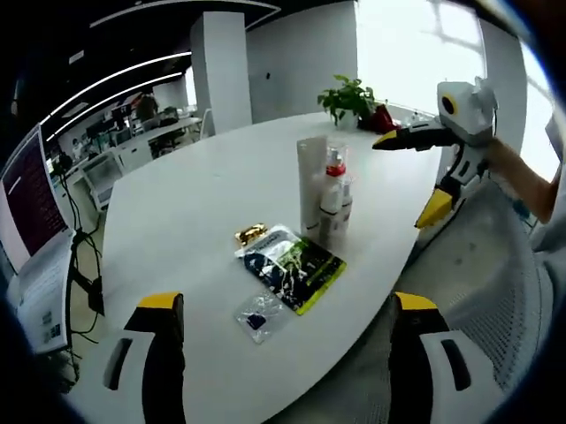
Which of the spot at pixel 311,353 and the spot at pixel 256,56 is the camera farther from? Answer in a sentence.
Of the two, the spot at pixel 311,353 and the spot at pixel 256,56, the farther is the spot at pixel 256,56.
Say how far the spot at pixel 163,166 is from the spot at pixel 300,71. Answer in a sentence.
Taking depth into account, the spot at pixel 163,166 and the spot at pixel 300,71 are 109.3 inches apart.
Given the spot at pixel 146,295 and the spot at pixel 300,71, return the one farther from the camera. Answer in a sentence.
In terms of distance to the camera, between the spot at pixel 146,295 and the spot at pixel 300,71 the larger belongs to the spot at pixel 300,71.
Is the spot at pixel 278,353 nearer the camera than the spot at pixel 163,166, or is it the reverse? Answer in a sentence.
Checking the spot at pixel 278,353 against the spot at pixel 163,166, the one with less depth is the spot at pixel 278,353.
How far back from the lens is the spot at pixel 155,117? Answer in a sentence.
In this image, the depth of the spot at pixel 155,117 is roughly 98.5 inches.
Using depth, how far is the spot at pixel 256,56 from the spot at pixel 146,295? Answer in a sentence.
Between the spot at pixel 256,56 and the spot at pixel 146,295, the distance is 160.0 inches.
